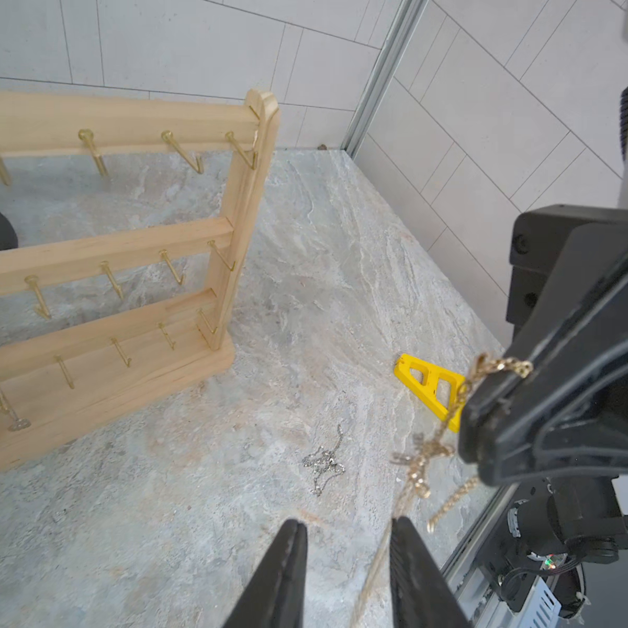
[INFO] end effector tip to the stand seen at (79,266) distance: 9.3 in
